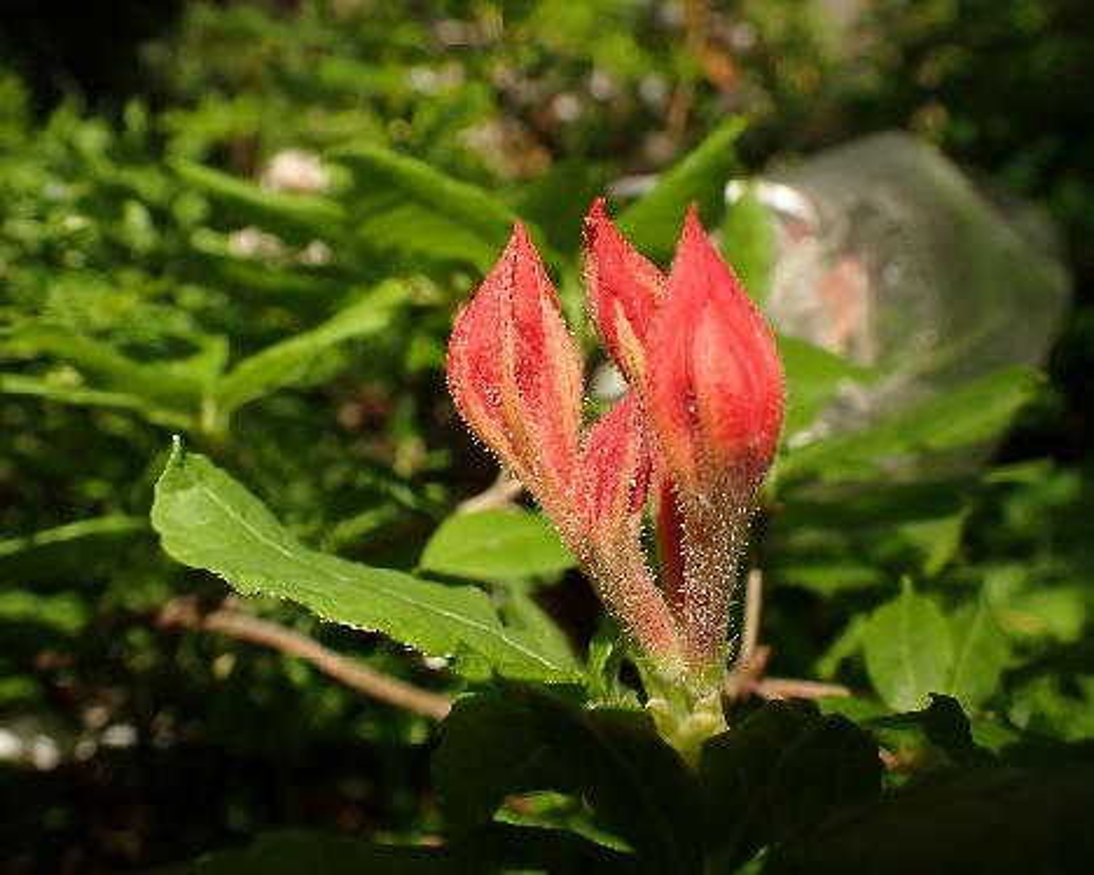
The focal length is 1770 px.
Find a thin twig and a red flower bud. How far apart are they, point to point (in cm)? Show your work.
Thin twig: at (307, 653), depth ≈ 20.6 cm
Red flower bud: at (707, 438), depth ≈ 13.7 cm
Offset across the image ≈ 4.8 cm
Depth offset = 20.6 − 13.7 = 6.9 cm
Total distance = √(offset across the image² + depth offset²) = √(4.8² + 6.9²) = 8.4 cm
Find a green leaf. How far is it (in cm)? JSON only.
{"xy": [321, 579], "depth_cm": 14.6}
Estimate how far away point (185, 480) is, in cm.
15.3
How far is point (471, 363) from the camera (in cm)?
14.8
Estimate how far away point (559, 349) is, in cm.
14.8
